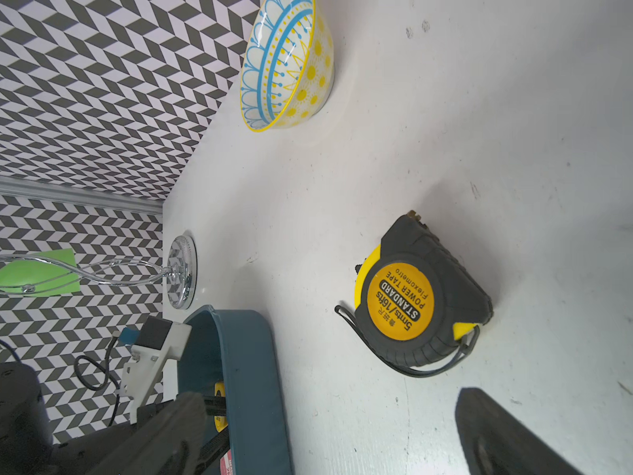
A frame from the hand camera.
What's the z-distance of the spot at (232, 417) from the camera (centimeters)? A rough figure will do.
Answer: 23
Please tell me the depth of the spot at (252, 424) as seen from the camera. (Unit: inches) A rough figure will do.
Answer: 9
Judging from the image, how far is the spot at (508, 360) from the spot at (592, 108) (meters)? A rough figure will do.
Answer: 0.12
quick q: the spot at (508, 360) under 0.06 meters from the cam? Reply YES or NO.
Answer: NO
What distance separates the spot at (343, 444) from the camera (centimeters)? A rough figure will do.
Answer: 21
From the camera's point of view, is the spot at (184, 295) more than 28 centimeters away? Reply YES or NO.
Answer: YES
